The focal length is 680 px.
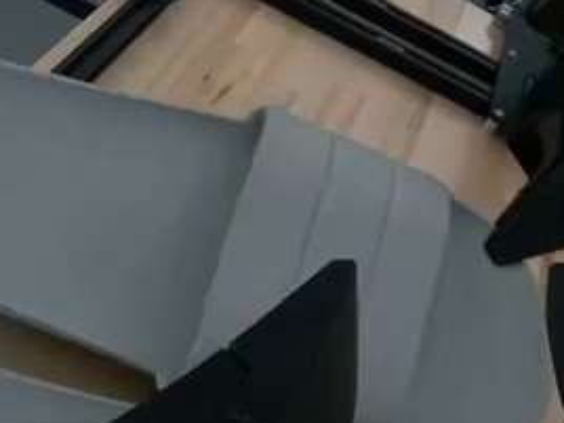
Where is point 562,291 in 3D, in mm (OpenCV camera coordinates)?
(40, 12, 93)

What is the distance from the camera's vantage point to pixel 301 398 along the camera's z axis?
7.0cm

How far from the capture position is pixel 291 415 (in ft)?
0.216

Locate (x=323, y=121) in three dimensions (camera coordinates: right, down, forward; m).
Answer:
(0.037, -0.078, 0.583)

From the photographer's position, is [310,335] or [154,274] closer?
[310,335]

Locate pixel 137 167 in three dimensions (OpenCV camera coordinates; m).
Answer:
(-0.055, -0.018, 0.278)

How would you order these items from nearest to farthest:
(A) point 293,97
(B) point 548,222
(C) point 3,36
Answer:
(B) point 548,222, (A) point 293,97, (C) point 3,36

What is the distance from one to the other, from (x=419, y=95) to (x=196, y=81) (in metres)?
0.215

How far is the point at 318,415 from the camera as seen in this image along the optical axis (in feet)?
0.256

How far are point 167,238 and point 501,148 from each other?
450mm

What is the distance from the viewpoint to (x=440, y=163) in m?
0.597

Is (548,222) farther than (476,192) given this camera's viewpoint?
No

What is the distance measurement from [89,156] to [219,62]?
1.068 ft

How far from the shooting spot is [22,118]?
28.3 cm

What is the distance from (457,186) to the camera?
1.919 feet

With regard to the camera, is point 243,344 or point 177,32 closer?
point 243,344

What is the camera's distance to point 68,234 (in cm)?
27.4

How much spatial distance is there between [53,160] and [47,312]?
0.190 feet

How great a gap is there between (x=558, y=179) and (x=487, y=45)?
1.647 ft

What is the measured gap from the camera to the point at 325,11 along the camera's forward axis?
65.3cm

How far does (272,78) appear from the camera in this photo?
595 millimetres

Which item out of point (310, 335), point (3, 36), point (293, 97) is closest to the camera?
point (310, 335)

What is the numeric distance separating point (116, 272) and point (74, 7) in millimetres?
1699
